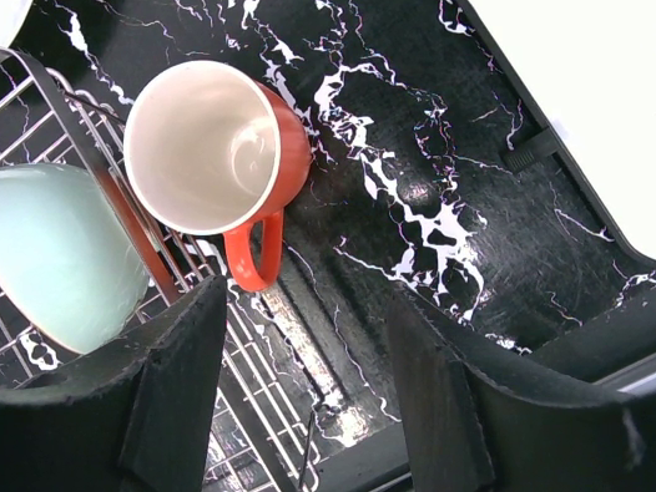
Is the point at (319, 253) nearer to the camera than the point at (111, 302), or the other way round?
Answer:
point at (111, 302)
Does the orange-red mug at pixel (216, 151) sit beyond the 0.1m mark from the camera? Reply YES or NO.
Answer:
YES.
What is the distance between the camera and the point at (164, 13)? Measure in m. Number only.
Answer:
0.331
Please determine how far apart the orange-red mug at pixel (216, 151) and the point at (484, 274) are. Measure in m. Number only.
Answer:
0.187
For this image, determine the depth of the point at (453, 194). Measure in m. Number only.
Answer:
0.306
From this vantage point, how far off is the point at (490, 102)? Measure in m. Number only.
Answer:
0.295
